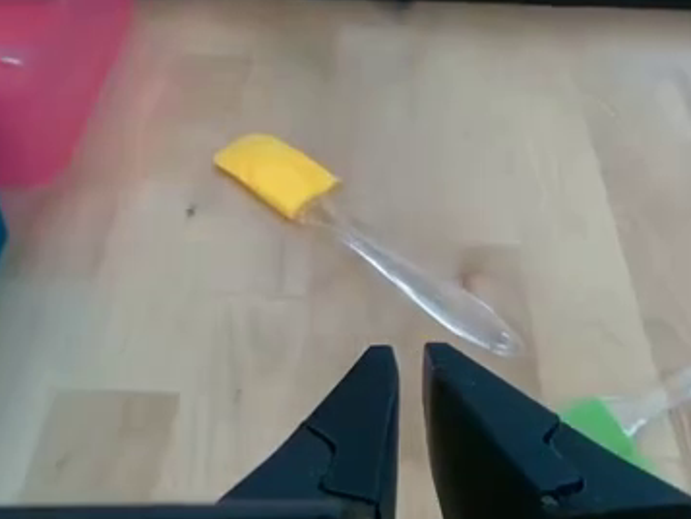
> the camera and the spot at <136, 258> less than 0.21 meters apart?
no
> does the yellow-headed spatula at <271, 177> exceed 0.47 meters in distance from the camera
no
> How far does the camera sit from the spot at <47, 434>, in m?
0.228 meters
